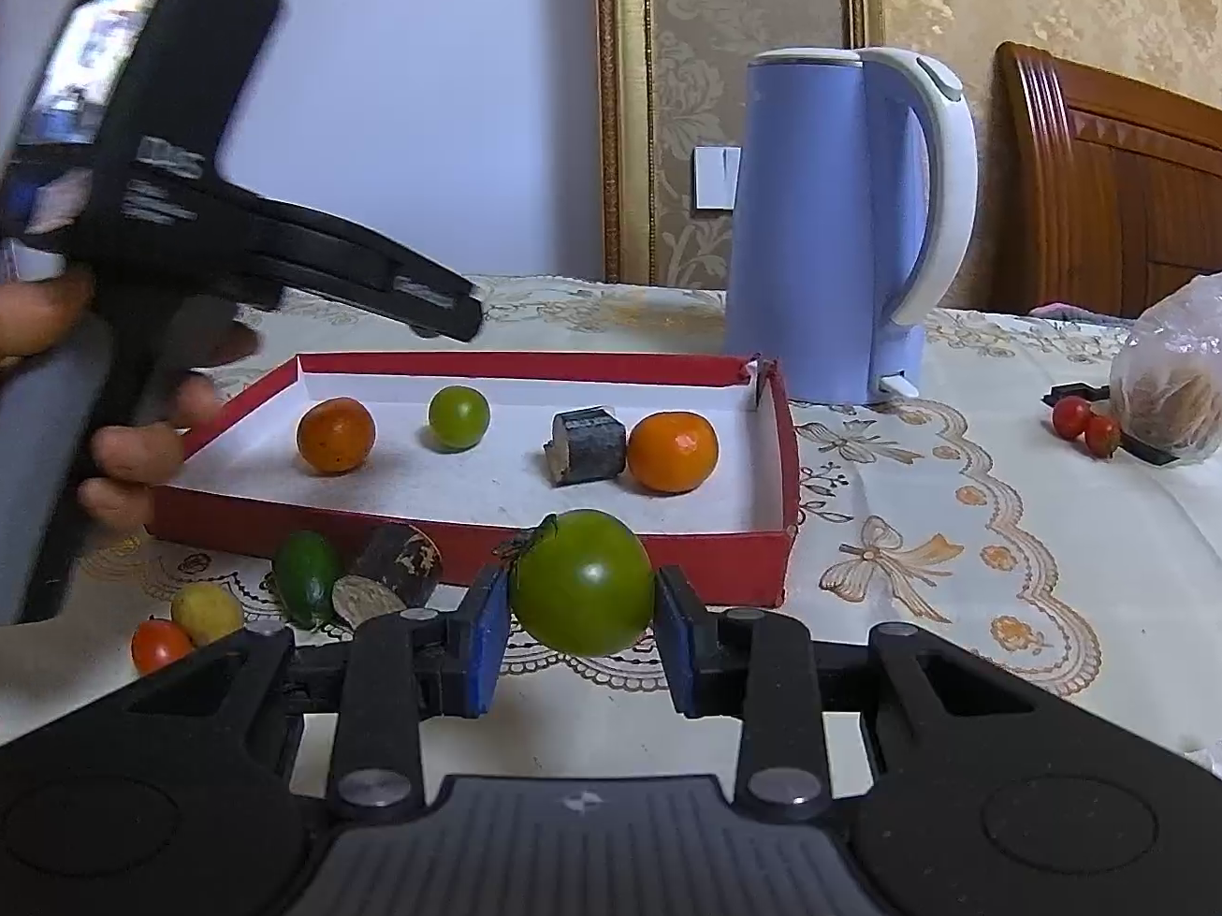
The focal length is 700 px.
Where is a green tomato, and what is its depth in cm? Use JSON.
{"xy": [580, 586], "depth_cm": 13.0}
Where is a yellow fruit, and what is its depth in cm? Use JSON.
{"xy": [206, 611], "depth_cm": 23.1}
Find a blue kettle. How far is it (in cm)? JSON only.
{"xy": [856, 194], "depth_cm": 39.3}
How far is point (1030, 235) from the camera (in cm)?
86.7
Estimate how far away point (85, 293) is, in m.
0.139
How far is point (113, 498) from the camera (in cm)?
15.5
